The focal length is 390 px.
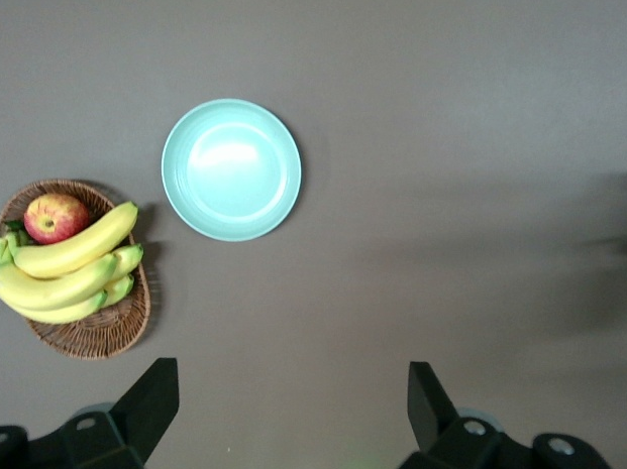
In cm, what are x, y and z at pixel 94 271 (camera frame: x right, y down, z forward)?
(-29.0, 4.9, 51.8)

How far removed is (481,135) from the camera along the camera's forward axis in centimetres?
56.2

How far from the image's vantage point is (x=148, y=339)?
2.073 ft

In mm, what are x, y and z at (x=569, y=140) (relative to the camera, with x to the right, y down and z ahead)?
(374, -137, 561)

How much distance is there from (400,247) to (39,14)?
0.606m

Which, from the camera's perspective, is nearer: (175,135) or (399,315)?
(175,135)

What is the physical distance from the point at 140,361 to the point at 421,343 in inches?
17.99

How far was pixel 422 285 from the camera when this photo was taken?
604 millimetres

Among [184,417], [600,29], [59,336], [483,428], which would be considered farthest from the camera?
[184,417]

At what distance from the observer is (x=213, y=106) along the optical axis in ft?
1.776

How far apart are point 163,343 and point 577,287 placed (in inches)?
26.10

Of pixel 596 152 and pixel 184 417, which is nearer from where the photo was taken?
pixel 596 152

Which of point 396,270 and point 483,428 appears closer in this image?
point 483,428

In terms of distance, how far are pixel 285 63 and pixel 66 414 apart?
2.209 feet

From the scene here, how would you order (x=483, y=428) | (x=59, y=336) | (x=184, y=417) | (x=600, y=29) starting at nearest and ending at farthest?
(x=483, y=428) < (x=600, y=29) < (x=59, y=336) < (x=184, y=417)

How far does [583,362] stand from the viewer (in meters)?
0.624

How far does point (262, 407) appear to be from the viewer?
25.59 inches

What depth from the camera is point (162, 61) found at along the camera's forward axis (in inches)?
21.70

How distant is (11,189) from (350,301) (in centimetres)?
54.1

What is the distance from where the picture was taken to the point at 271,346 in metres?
0.628

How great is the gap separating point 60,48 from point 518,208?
700 mm

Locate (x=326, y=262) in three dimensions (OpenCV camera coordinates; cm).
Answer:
(2.0, 4.3, 60.0)

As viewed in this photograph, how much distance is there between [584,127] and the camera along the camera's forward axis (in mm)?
558
